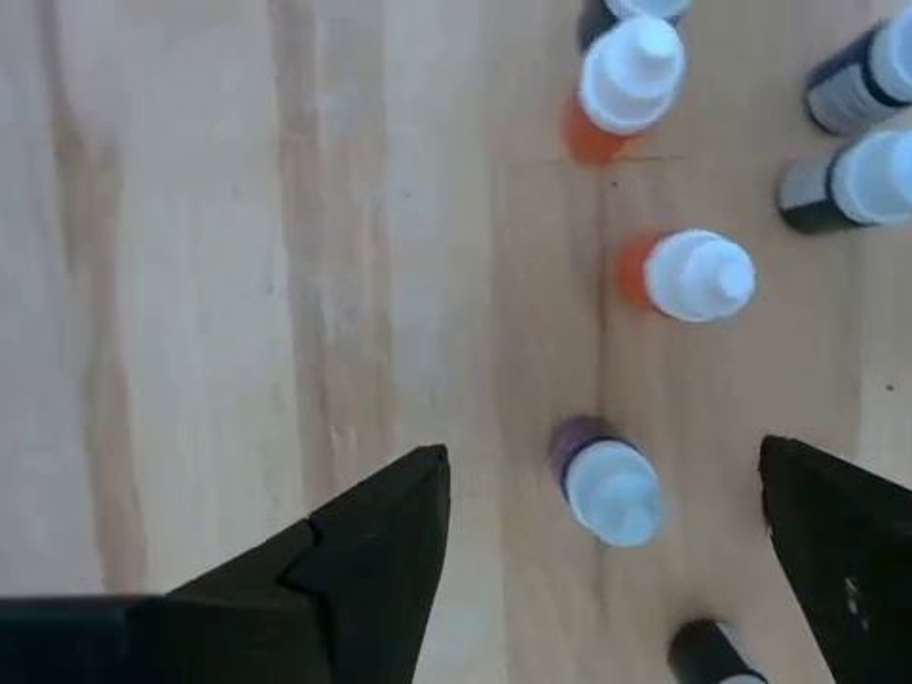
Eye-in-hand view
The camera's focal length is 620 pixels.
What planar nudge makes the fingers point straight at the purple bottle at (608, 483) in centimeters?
0.2 cm right, 0.8 cm down
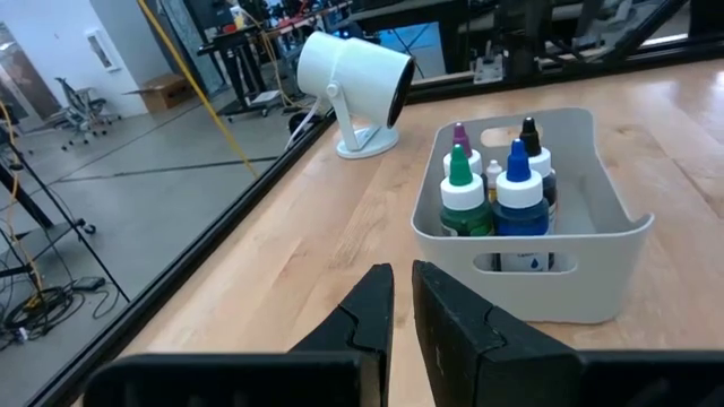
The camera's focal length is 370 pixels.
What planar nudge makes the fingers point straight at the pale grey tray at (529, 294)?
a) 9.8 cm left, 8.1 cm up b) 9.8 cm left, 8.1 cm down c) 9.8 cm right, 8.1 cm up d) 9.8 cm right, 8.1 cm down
d
